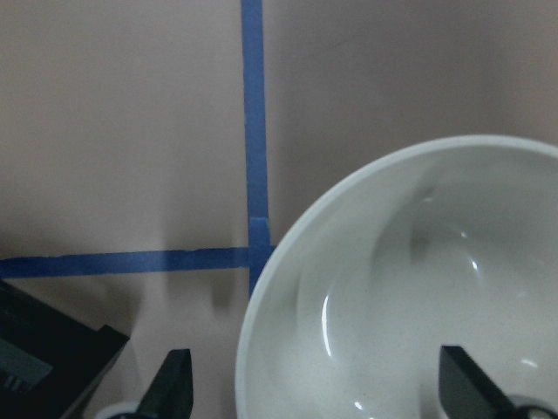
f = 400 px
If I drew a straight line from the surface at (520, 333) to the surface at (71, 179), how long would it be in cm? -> around 22.4cm
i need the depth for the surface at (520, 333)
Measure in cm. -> around 19.2cm
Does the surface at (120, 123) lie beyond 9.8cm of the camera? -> yes
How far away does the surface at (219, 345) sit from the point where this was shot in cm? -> around 19.7cm
